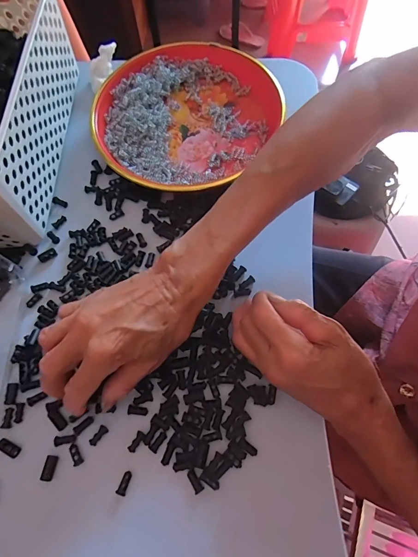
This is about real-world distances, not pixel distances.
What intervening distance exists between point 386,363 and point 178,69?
0.430 m

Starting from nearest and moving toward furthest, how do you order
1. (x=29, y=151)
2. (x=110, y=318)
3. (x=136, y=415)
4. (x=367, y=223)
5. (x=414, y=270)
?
(x=110, y=318) < (x=136, y=415) < (x=29, y=151) < (x=414, y=270) < (x=367, y=223)

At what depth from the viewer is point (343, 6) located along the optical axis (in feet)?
5.560

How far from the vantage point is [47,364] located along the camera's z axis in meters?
0.243

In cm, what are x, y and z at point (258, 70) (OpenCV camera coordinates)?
(6.1, -25.5, 40.4)

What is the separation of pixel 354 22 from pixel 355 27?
46mm

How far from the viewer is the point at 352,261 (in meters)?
0.490

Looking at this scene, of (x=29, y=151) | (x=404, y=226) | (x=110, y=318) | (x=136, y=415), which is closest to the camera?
(x=110, y=318)

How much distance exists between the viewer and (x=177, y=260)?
255 mm

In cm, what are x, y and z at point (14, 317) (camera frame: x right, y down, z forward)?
(-18.7, 3.8, 31.8)

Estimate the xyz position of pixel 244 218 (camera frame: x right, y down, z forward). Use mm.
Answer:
(28, -46, 256)

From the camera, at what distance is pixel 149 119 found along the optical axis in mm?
391

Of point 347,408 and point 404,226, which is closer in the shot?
point 347,408

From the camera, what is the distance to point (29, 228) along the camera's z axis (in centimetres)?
32.3

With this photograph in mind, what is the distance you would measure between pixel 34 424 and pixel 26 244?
17.6cm

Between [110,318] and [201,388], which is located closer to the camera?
[110,318]

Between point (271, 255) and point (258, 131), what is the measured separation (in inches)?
6.03

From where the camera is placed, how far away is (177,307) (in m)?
0.246

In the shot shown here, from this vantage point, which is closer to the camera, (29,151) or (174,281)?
(174,281)

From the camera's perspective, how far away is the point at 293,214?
1.147 ft

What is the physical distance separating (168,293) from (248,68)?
32.9 cm

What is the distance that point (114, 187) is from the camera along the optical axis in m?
0.375

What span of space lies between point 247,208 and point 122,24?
1.661m
